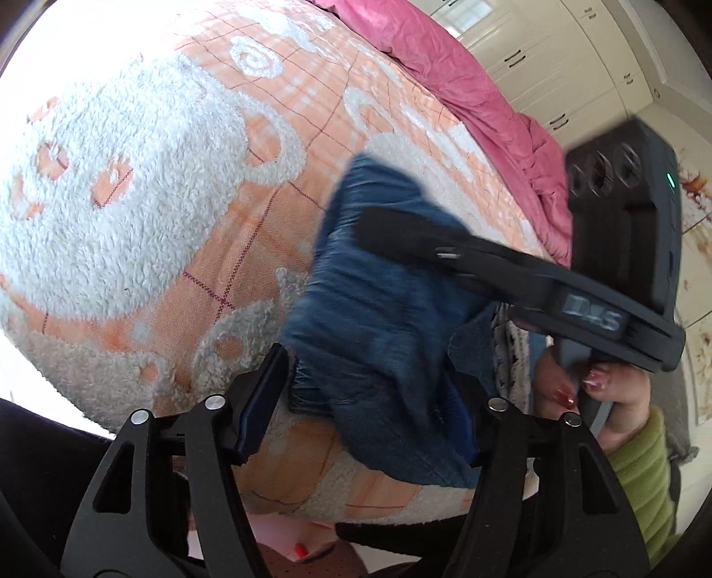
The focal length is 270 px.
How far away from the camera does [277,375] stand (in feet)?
0.31

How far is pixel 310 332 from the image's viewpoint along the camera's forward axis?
0.10 metres

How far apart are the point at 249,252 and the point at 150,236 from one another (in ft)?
0.15

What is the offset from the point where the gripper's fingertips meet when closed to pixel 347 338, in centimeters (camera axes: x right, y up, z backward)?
(-0.3, 1.5, 2.9)

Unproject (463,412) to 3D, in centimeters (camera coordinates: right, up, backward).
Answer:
(3.2, -3.8, -7.1)

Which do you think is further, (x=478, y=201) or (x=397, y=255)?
(x=478, y=201)

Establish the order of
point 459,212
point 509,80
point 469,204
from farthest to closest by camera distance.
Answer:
point 509,80 > point 469,204 > point 459,212

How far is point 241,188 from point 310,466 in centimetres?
14.2

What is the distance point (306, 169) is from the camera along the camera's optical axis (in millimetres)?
165

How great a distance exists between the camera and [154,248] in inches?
3.53

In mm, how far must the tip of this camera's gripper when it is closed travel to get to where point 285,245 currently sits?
64

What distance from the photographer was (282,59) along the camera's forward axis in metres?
0.21

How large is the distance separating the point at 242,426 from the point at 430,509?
0.17m

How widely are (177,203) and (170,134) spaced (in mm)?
47

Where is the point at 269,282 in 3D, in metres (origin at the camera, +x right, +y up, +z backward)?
(-0.039, 0.001, -0.121)

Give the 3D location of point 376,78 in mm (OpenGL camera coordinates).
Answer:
(34, 334, -354)

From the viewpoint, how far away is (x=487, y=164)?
0.50 meters

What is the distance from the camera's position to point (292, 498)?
4.00 inches

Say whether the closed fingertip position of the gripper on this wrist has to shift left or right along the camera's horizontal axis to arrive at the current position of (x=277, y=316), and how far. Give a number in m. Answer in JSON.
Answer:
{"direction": "left", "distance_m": 0.035}

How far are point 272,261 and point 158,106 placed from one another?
0.395 feet

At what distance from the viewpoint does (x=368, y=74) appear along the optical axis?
33.9 centimetres

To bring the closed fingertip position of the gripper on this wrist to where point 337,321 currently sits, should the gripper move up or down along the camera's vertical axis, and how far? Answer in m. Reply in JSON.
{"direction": "up", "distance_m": 0.021}

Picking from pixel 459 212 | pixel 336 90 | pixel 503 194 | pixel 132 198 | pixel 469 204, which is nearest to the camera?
pixel 132 198

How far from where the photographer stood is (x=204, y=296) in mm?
100

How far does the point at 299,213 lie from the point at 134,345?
0.11m

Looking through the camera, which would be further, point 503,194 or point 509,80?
point 509,80

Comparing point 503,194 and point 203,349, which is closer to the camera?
point 203,349
